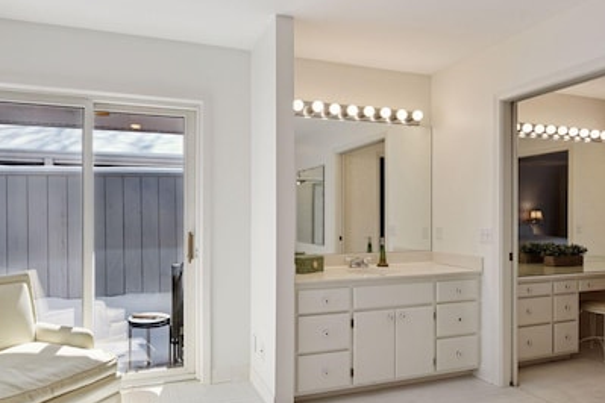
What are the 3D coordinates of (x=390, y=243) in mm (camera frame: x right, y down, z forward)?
(736, 356, 3708)

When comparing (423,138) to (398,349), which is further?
(423,138)

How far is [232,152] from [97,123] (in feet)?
3.26

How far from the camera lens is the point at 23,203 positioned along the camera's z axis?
286 centimetres

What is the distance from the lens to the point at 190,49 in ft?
10.5

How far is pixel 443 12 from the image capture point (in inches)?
110

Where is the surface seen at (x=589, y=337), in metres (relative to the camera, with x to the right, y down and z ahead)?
(2.67, 1.27, 4.18)

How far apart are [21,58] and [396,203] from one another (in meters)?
2.97

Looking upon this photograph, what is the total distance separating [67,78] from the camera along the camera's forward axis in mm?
2860

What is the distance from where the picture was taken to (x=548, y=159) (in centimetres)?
459

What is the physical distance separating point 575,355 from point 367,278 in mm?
2319

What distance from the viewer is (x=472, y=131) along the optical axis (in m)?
3.48

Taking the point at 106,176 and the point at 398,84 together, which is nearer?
the point at 106,176

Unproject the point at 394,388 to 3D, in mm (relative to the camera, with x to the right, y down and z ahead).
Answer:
(660, 1351, 3138)

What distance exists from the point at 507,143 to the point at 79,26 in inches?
122

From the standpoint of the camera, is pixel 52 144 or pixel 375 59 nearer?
pixel 52 144

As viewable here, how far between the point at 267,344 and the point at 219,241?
2.75ft

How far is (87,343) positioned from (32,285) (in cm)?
68

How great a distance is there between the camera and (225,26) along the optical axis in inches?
116

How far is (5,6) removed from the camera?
8.49 feet

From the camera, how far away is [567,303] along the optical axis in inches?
148
